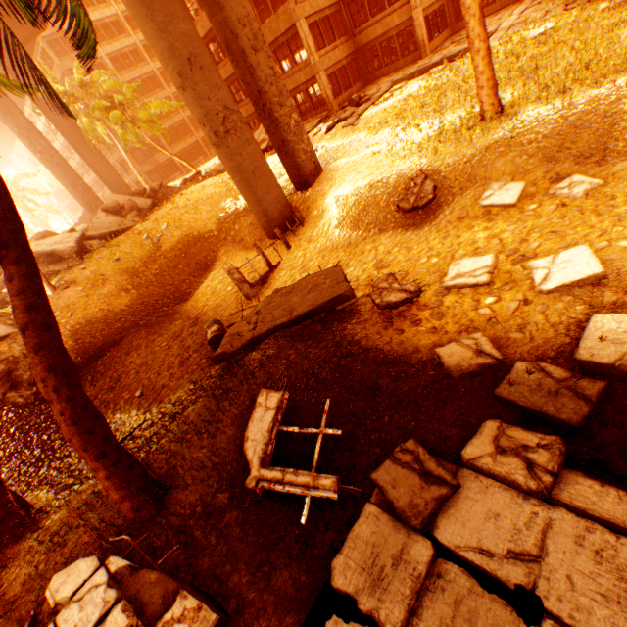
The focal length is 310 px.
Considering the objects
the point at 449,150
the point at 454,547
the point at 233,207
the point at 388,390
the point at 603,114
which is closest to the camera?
the point at 454,547

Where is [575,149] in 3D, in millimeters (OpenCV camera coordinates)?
(6492, -4065, 7766)

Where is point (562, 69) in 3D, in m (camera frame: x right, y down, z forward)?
(8.30, -8.14, 10.44)

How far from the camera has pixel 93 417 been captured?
13.2 feet

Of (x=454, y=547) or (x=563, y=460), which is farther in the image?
(x=563, y=460)

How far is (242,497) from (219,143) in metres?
12.2

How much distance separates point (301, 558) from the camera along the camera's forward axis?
145 inches

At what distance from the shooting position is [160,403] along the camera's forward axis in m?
8.20

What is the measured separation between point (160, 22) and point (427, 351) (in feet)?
42.2

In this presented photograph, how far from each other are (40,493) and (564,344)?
1004 cm

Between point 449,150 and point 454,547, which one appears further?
point 449,150

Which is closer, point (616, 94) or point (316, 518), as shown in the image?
point (316, 518)

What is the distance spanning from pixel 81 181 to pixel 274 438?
110 feet

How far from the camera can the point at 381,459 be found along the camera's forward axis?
411cm

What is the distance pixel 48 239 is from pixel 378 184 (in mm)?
17855

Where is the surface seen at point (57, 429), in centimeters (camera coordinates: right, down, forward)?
(-734, 333, 898)

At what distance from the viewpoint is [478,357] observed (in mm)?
4938

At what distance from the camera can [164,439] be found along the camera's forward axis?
635 centimetres

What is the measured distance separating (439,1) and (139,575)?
110 ft

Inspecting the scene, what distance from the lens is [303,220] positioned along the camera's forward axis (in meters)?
14.1

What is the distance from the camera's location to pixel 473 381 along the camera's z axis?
459 cm

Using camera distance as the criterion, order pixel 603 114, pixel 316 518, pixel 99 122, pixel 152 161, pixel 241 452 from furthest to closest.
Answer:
1. pixel 152 161
2. pixel 99 122
3. pixel 603 114
4. pixel 241 452
5. pixel 316 518

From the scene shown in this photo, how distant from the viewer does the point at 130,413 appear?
8.42m
